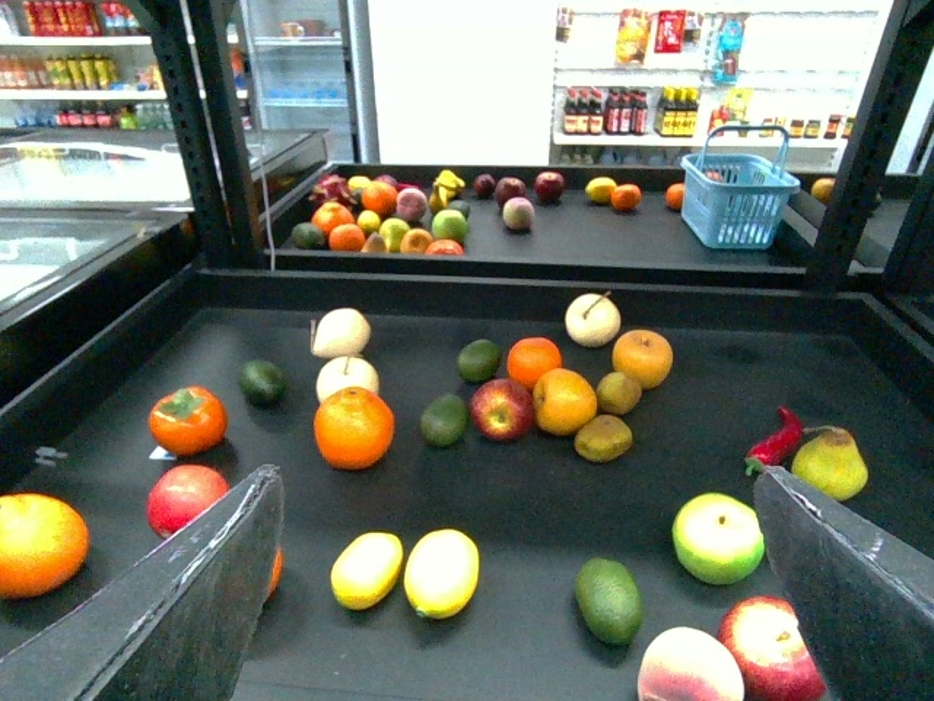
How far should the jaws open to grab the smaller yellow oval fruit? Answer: Just about 2.3 inches.
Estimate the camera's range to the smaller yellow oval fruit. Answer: I'd say 21.4 inches.
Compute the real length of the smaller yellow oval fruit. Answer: My estimate is 3.2 inches.
